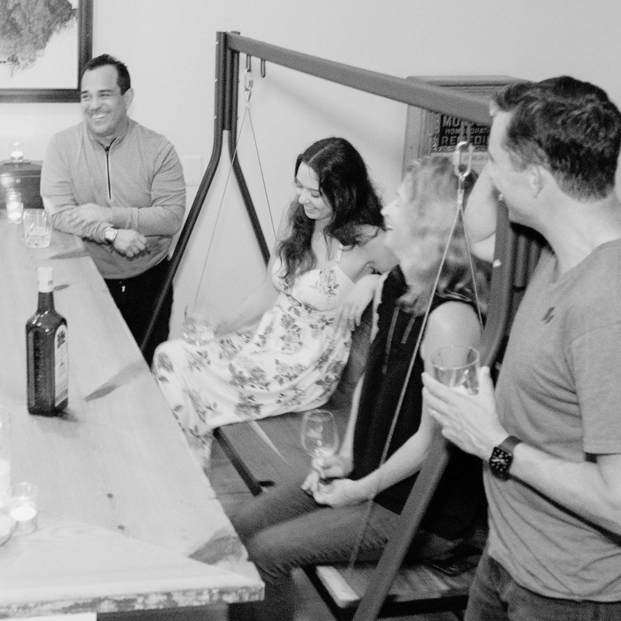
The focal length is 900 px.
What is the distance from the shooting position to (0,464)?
1373 millimetres

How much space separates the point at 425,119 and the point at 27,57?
1.62 m

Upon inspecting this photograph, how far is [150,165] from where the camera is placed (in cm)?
336

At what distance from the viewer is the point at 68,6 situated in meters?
3.48

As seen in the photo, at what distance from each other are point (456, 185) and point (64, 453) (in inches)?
35.6

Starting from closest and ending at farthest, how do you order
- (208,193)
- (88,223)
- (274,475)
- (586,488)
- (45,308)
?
(586,488) < (45,308) < (274,475) < (88,223) < (208,193)

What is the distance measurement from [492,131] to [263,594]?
0.75 m

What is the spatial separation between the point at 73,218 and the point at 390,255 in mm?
1245

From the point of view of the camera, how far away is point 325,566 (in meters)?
1.87

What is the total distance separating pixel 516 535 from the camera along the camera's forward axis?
1413mm

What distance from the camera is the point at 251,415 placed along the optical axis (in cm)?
256

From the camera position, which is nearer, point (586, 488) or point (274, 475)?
point (586, 488)

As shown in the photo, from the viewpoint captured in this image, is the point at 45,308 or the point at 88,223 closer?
the point at 45,308

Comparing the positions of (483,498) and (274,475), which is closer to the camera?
(483,498)

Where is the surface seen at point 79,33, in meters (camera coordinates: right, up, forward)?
(-0.91, 1.09, 3.51)

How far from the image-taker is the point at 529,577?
4.54 ft

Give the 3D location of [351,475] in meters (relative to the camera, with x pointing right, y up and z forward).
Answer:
(0.09, -0.37, 2.00)

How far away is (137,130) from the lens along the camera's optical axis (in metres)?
3.37

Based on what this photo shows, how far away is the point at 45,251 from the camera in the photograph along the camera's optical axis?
2866mm

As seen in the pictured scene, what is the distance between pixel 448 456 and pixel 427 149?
237cm

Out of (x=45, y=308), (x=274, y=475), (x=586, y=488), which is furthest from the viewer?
(x=274, y=475)

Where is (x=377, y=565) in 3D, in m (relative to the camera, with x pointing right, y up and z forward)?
(0.13, -0.50, 1.76)

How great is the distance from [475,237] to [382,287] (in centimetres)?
31
